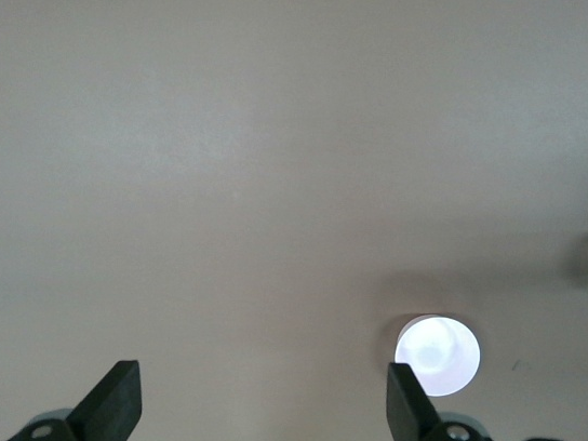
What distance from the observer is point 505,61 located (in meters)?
0.583

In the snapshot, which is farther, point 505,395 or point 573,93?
point 505,395

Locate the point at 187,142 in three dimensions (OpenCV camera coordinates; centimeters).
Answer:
(-15.6, -11.5, 61.5)

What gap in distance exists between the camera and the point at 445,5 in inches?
22.72

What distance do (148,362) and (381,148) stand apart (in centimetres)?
49.0

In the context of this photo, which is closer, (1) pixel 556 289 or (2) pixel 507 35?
(2) pixel 507 35

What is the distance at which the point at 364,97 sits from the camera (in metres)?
0.597

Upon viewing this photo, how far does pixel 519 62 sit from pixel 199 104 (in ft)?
1.483

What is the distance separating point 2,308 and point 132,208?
0.278 metres

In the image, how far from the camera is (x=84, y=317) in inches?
25.86

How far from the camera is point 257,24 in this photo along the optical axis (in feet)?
1.937

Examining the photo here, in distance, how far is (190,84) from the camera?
0.605 meters

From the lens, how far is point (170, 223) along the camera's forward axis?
0.631 meters

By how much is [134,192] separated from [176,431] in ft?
1.293

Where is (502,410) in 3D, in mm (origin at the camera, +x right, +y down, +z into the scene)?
(325, 296, 646)

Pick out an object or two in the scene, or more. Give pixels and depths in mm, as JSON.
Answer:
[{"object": "pink bowl", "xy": [437, 353], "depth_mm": 633}]

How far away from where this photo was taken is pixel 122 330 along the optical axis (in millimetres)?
657
